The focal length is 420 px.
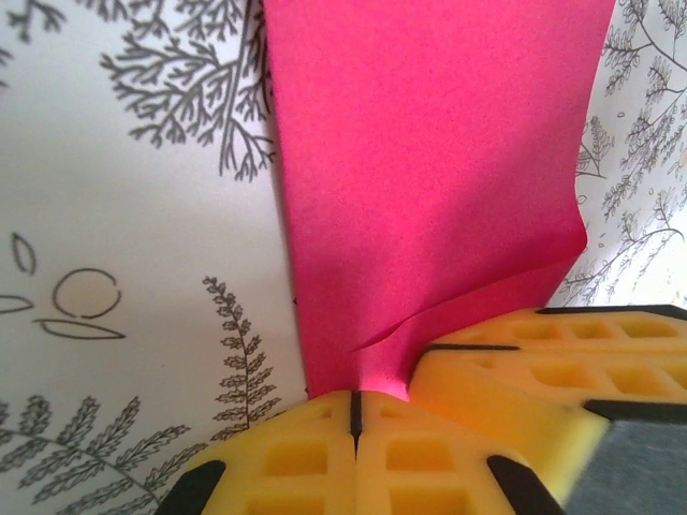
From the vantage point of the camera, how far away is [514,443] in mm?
76

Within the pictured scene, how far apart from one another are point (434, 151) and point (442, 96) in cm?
1.0

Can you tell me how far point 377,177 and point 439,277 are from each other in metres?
0.033

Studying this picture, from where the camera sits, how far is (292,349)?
0.258 ft

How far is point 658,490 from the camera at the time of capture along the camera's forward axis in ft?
0.223

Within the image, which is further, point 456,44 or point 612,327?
point 612,327

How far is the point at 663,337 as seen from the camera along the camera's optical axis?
0.298ft

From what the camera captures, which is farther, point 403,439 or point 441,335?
point 441,335

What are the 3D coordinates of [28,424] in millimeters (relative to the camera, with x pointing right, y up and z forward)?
(-42, -22, 55)

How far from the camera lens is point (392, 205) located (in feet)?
0.258

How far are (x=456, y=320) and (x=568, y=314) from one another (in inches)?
1.20

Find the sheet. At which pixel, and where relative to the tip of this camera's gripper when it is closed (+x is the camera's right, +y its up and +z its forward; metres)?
(429, 184), offset (0.015, 0.049, -0.011)

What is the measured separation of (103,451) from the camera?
0.062m

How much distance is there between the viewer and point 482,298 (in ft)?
0.355

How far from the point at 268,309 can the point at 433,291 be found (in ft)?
0.135

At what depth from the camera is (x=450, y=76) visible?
0.076 meters

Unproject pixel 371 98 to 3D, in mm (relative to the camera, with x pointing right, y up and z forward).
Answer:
(4, 26, 68)
